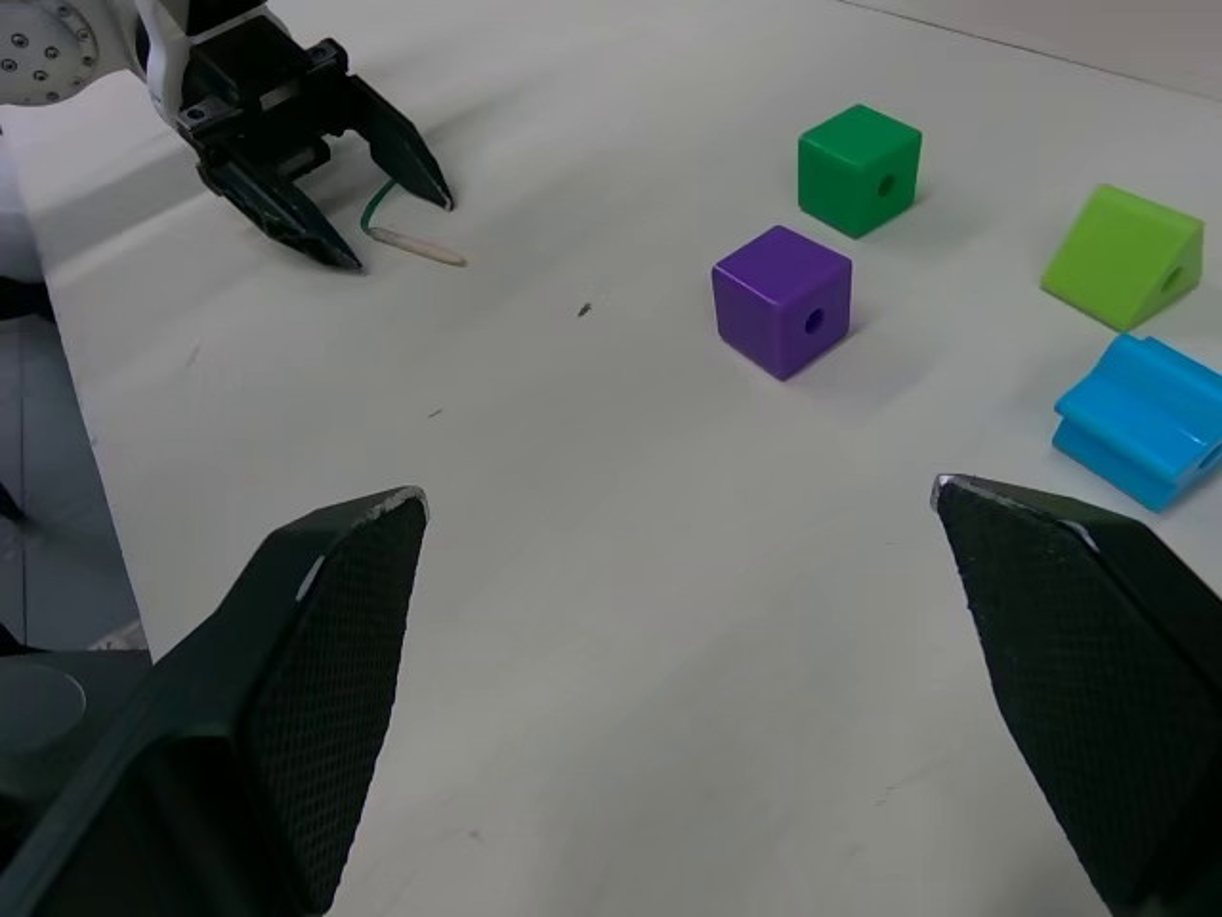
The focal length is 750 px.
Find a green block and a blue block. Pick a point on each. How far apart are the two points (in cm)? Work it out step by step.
Green block: at (860, 161), depth ≈ 23.7 cm
Blue block: at (1142, 419), depth ≈ 16.9 cm
Offset in the image plane ≈ 9.5 cm
Depth offset = 23.7 - 16.9 = 6.8 cm
Total distance = √(offset in the image plane² + depth offset²) = √(9.5² + 6.8²) = 11.7 cm
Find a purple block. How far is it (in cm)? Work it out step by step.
Location: (783, 291)
Edges: (726, 339), (843, 256)
Span in pixels = √((843 - 726)² + (339 - 256)²) = 143 px
Actual span ≈ 4.2 cm
Depth = focal length × actual span / span in pixels = 750 × 4.2 / 143 = 22.0 cm
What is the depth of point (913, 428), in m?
0.200
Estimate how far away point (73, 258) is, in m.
0.360
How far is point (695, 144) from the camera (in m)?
0.321
